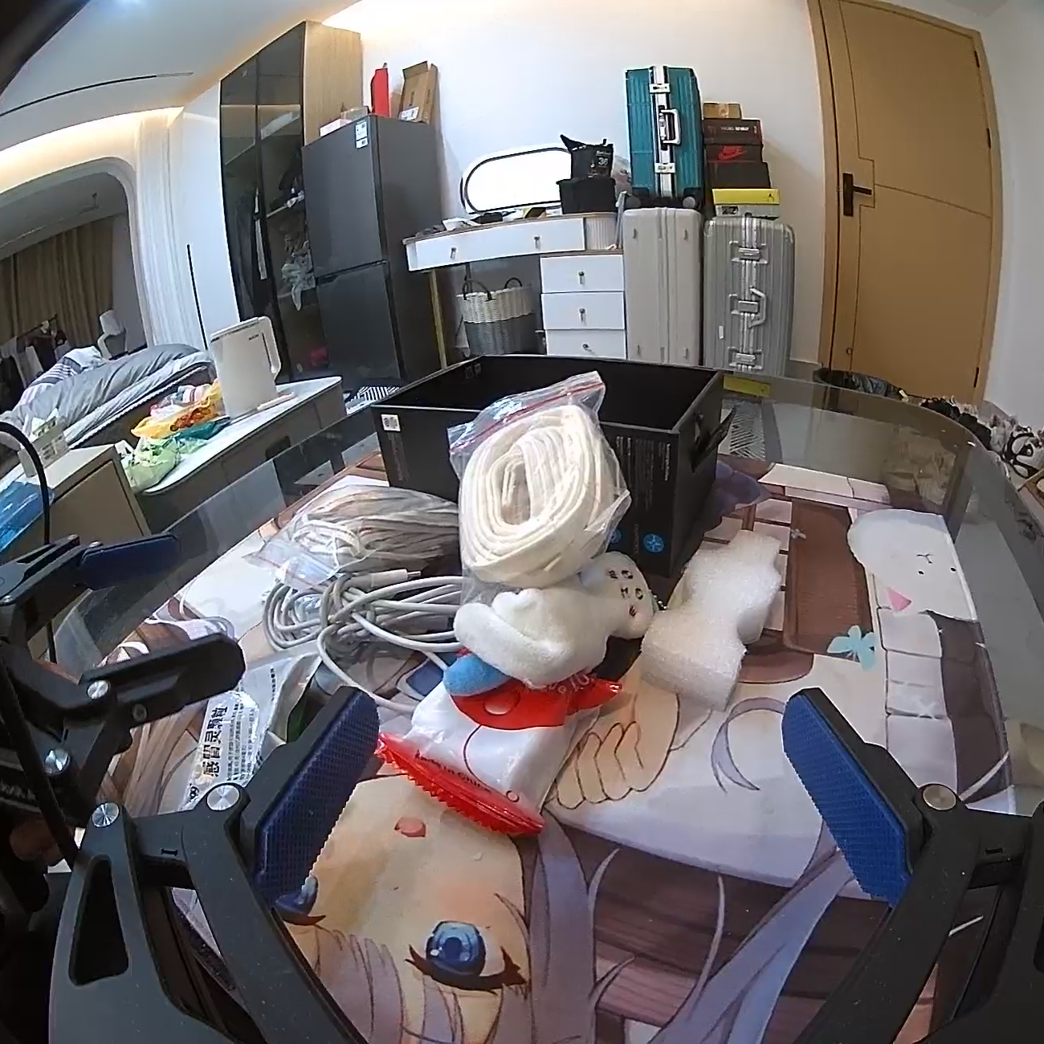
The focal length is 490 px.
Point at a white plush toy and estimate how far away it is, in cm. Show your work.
Pixel: (541, 636)
Opposite edges: (544, 588), (575, 673)
Size in pixels = √((575 − 544)² + (673 − 588)²) = 90 px
Real size ≈ 2.7 cm
Depth = focal length × real size ÷ size in pixels = 490 × 2.7 ÷ 90 = 14.7 cm
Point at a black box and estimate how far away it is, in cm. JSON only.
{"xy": [653, 447], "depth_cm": 20.1}
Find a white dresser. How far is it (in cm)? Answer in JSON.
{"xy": [581, 287], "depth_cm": 176.7}
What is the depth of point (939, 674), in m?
0.169
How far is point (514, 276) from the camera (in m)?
2.190
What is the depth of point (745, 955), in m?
0.096
